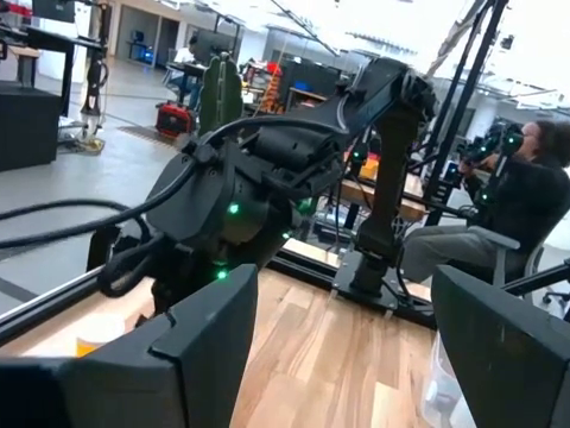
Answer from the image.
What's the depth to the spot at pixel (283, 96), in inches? Estimated at 185.4 in.
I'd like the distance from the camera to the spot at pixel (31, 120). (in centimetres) It's about 319.3 cm away.
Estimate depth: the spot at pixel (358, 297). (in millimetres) Depth: 709 mm.
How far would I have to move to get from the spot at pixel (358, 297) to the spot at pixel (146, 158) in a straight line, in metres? Somewhere around 4.151 m.
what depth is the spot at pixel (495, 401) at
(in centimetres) 7.4 cm from the camera.
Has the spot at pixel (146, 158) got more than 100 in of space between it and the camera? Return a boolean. True
